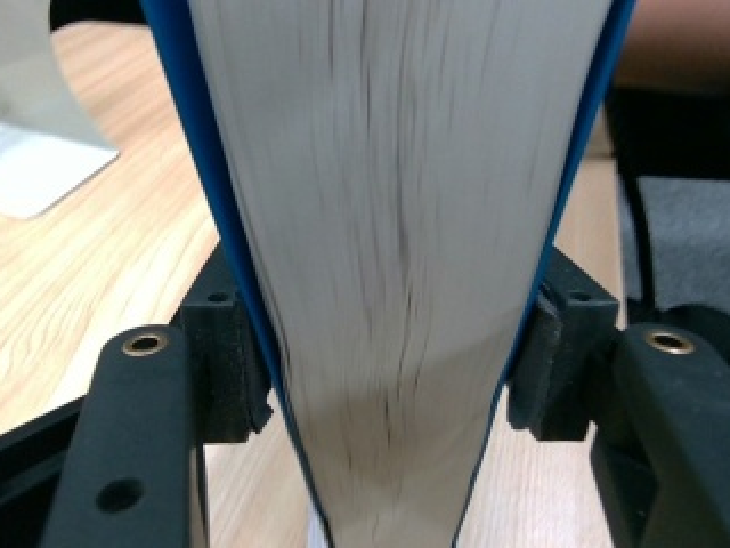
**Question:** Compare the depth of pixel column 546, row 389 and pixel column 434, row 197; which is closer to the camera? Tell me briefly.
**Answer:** Pixel column 434, row 197, it seems.

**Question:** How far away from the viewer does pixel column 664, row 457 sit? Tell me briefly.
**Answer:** Its depth is about 0.060 m.

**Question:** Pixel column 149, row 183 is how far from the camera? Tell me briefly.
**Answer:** The camera is 0.334 m from pixel column 149, row 183.

